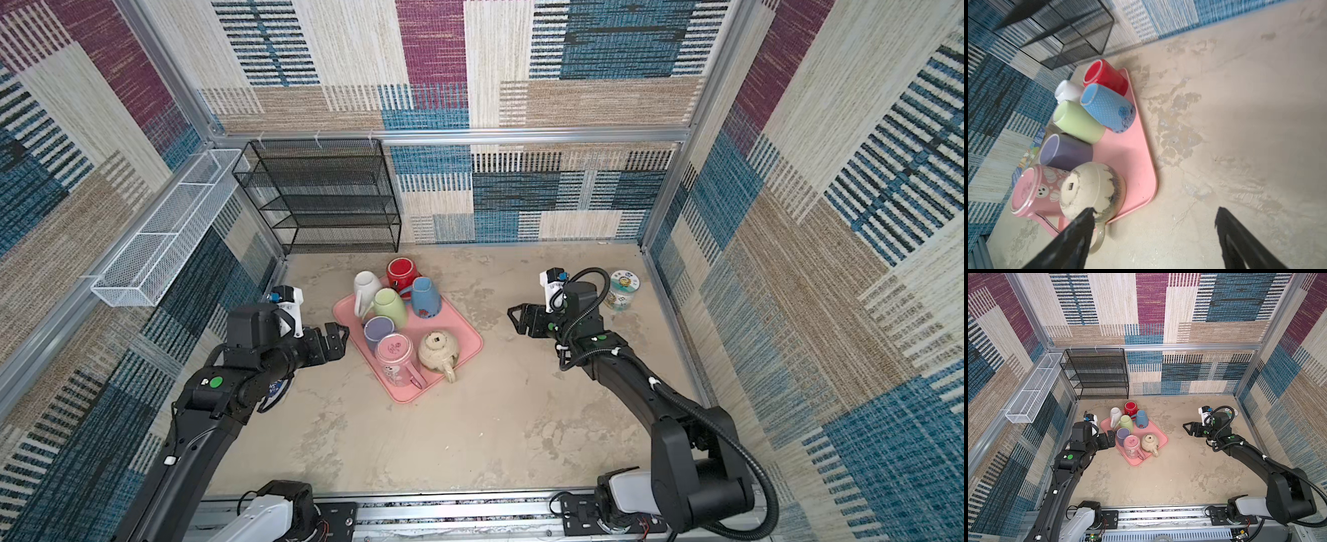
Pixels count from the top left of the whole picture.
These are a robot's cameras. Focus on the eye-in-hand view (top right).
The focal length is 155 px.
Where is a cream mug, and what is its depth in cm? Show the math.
Position in the image: (1090, 187)
Endpoints: (1060, 189), (1113, 217)
Span in the image = √((1113 − 1060)² + (217 − 189)²) = 60 px
Real span ≈ 9.9 cm
Depth = focal length × real span ÷ span in the image = 155 × 9.9 ÷ 60 = 25.6 cm
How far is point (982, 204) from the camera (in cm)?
56.1
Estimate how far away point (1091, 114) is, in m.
0.327
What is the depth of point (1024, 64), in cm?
62.9
